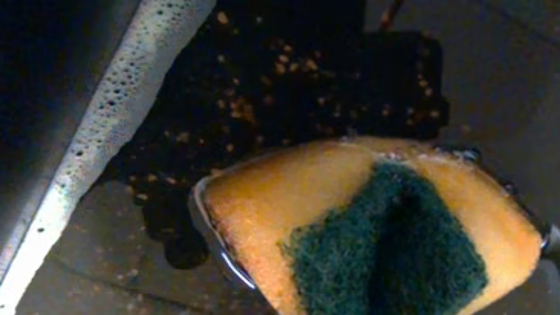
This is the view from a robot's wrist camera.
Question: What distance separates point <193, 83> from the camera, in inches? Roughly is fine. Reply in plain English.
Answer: From the viewpoint of this photo, point <193, 83> is 3 inches away.

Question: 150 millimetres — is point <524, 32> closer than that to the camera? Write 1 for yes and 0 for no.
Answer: 1

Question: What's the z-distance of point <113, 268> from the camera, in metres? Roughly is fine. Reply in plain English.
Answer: From where the picture was taken, point <113, 268> is about 0.09 metres away.

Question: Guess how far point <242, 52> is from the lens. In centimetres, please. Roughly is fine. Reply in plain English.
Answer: In this image, the depth of point <242, 52> is roughly 7 centimetres.

